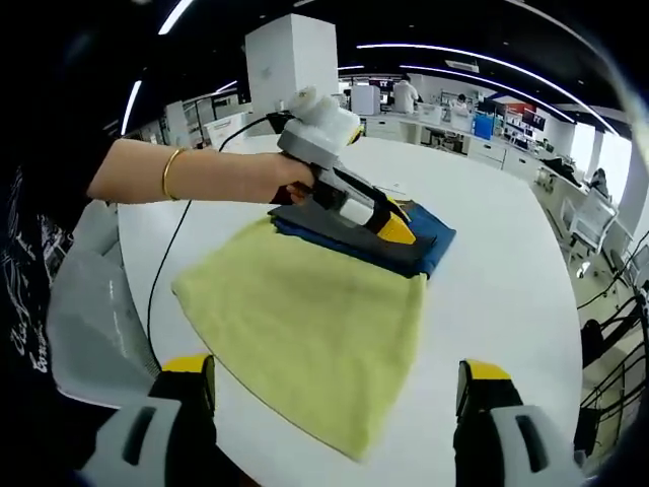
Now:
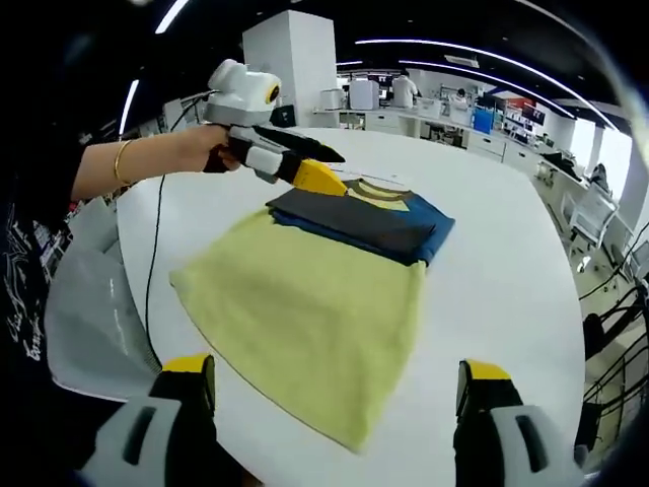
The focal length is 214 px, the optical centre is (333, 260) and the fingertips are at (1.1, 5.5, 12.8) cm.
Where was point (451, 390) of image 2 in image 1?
[452, 391]
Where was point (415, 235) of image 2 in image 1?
[416, 247]
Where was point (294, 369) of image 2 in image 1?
[295, 378]
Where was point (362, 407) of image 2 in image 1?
[363, 417]
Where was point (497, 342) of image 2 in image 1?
[496, 350]
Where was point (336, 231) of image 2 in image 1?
[337, 242]
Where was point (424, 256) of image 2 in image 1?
[425, 268]
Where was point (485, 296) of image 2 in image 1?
[485, 307]
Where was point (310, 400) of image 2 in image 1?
[311, 408]
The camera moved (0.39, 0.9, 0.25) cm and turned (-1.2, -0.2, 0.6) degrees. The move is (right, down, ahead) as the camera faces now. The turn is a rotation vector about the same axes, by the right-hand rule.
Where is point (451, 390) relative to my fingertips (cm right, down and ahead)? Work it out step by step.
Match in image 1: (452, 391)
Lens distortion: too large to triangulate
Estimated depth ≈ 15.7 cm
Right of the camera ≈ 11.5 cm
Down from the camera ≈ 12.6 cm
From the fingertips = (right, down, depth) - fingertips = (11.5, 12.6, 15.7) - (1.1, 5.5, 12.8) = (10.4, 7.1, 2.9) cm
Is that point where the fingertips would close? no
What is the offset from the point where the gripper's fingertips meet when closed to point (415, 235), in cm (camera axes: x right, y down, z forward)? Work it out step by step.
Match in image 1: (416, 247)
Lens distortion: small
Without the rotation = (416, 247) rotated by (1.2, 0.2, -0.6) degrees = (417, 242)
Parallax in y = 242 - 235 = 7 px, too small to triangulate
Estimated depth ≈ 31.0 cm
Right of the camera ≈ 12.5 cm
Down from the camera ≈ -3.8 cm
From the fingertips = (right, down, depth) - fingertips = (12.5, -3.8, 31.0) - (1.1, 5.5, 12.8) = (11.4, -9.3, 18.2) cm
Is that point where the fingertips would close? no
